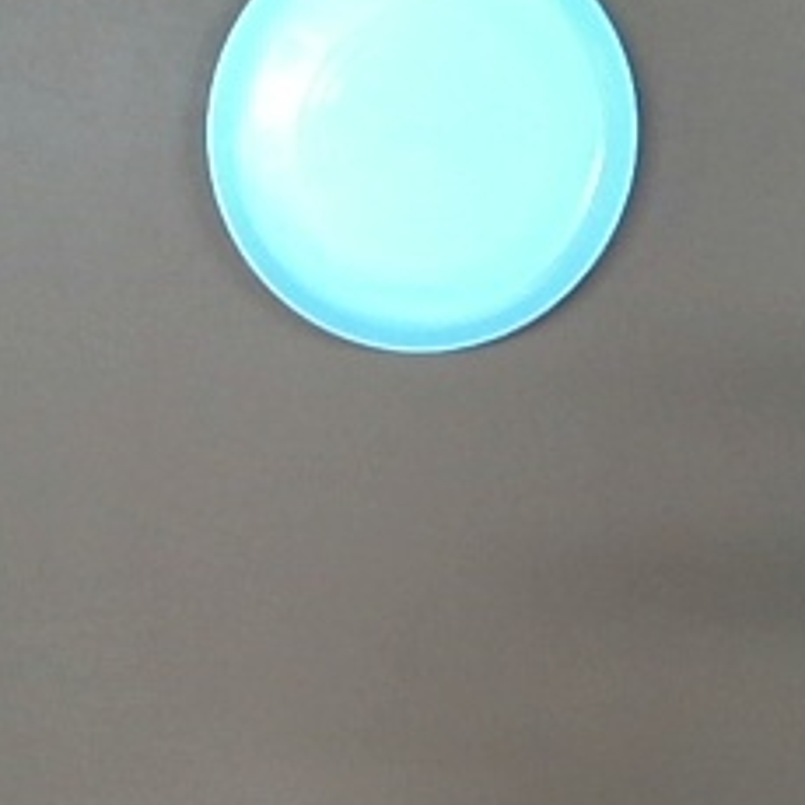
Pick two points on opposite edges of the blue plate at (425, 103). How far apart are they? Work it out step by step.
Real size ≈ 18.5 cm
Edges: (208, 133), (635, 133)
Size in pixels = 635 - 208 = 427 px
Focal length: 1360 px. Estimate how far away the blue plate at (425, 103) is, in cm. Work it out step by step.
Distance = focal length × real size / size in pixels = 1360 × 18.5 / 427 = 58.9 cm
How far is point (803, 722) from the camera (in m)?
0.646
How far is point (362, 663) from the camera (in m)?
0.651
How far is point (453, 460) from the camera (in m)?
0.629
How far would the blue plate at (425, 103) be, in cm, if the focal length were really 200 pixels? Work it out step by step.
Distance = focal length × real size / size in pixels = 200 × 18.5 / 427 = 8.7 cm
